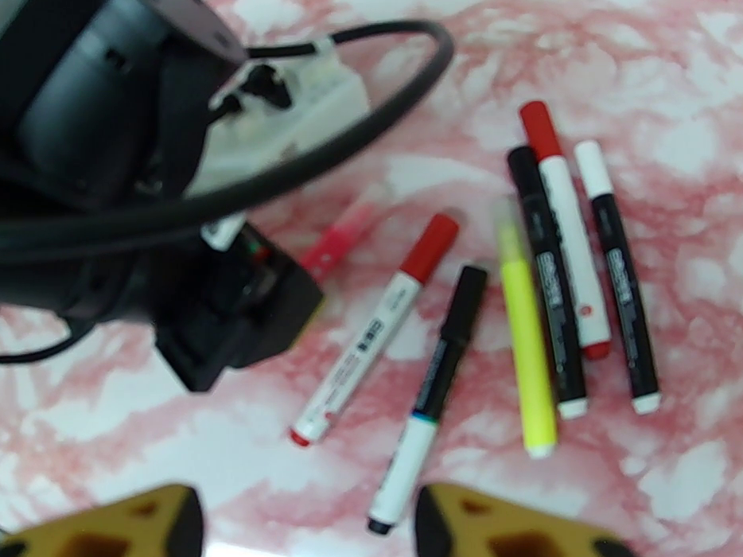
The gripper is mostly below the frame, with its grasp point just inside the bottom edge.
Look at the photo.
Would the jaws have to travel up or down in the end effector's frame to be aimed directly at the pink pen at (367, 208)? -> Shift down.
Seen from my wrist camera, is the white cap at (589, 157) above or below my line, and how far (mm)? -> Go 14 millimeters up.
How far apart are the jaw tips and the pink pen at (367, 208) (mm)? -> 233 millimeters, roughly.
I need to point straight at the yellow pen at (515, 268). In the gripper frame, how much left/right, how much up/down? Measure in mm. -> You'd move 100 millimeters right and 38 millimeters down.
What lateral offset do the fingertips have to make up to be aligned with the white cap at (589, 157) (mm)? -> Maybe 147 millimeters right.
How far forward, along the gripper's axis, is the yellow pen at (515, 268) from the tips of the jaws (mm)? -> The yellow pen at (515, 268) is 162 millimeters ahead.
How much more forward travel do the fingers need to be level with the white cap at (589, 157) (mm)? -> Around 187 millimeters to go.
